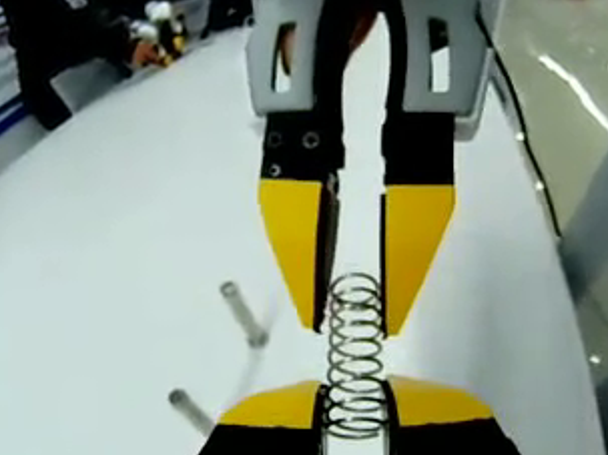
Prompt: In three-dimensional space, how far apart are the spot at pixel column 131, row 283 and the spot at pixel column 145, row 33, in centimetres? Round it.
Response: 124 centimetres

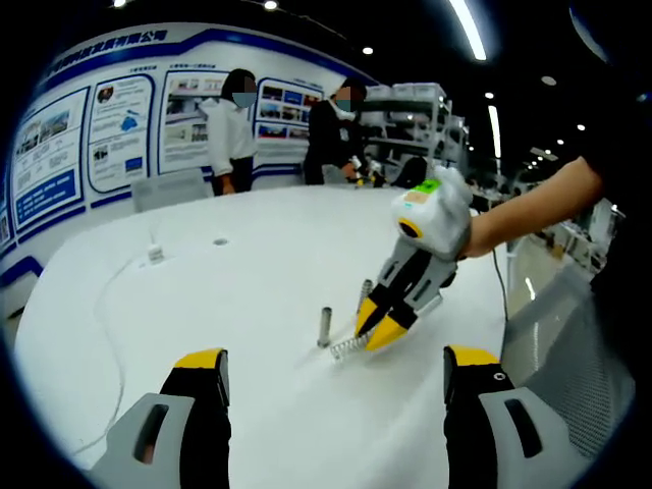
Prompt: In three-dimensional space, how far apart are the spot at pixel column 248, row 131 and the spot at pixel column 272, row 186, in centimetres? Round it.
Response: 123 centimetres

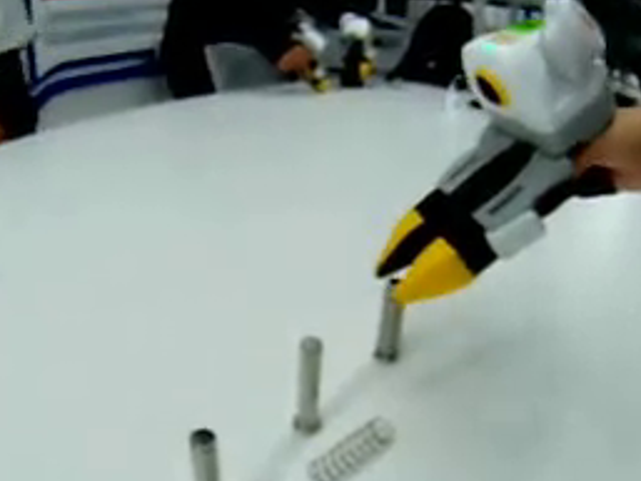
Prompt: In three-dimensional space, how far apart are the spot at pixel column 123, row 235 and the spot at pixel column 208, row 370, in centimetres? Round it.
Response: 25 centimetres

